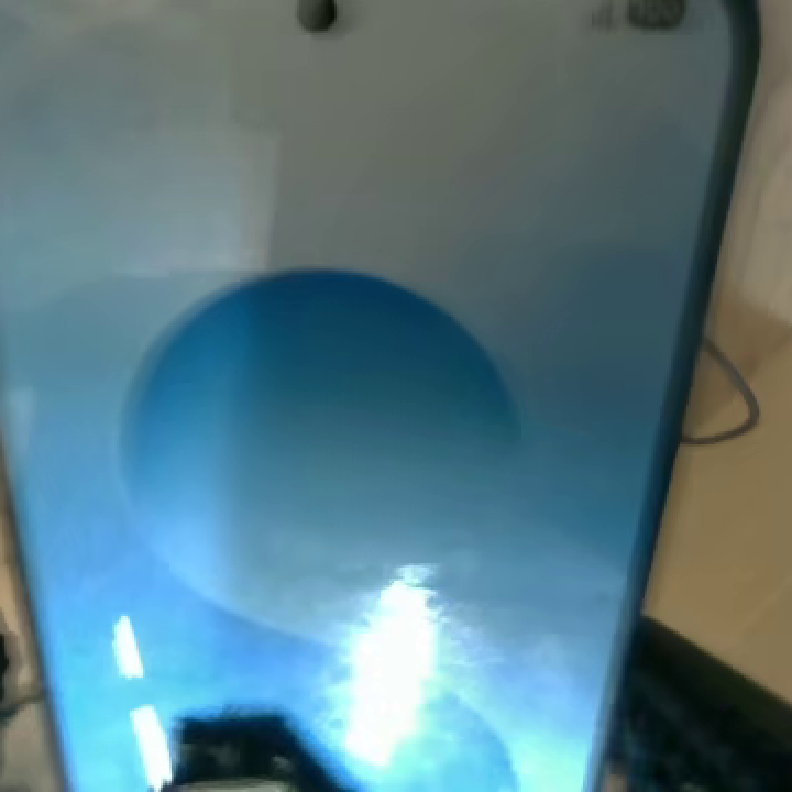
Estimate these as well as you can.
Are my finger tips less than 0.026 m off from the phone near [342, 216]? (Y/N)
N
